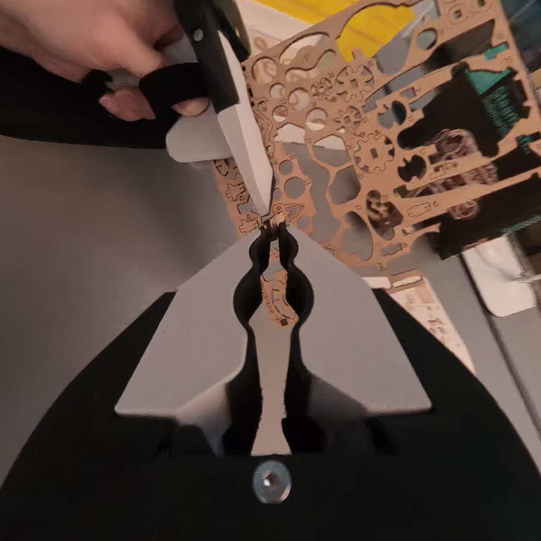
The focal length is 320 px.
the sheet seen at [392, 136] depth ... 186 mm
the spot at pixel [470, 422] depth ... 63 mm
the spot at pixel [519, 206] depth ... 352 mm
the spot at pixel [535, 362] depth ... 472 mm
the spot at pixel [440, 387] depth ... 69 mm
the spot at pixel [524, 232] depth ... 2511 mm
